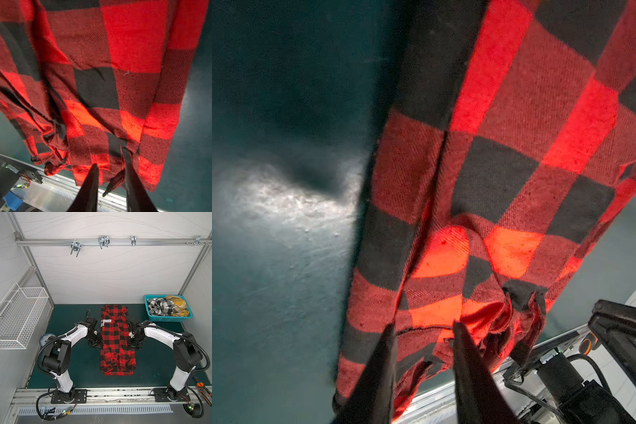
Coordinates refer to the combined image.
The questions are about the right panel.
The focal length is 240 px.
### how to center the jaws on the red shirt @ column 511, row 165? left or right, up or down, how much
Measure in cm. Return JSON. Use signs: + is right and up.
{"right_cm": 4.1, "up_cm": 5.5}

### How far forward until the jaws are level with the red shirt @ column 511, row 165? Measure in cm. Return JSON.
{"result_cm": 4.3}

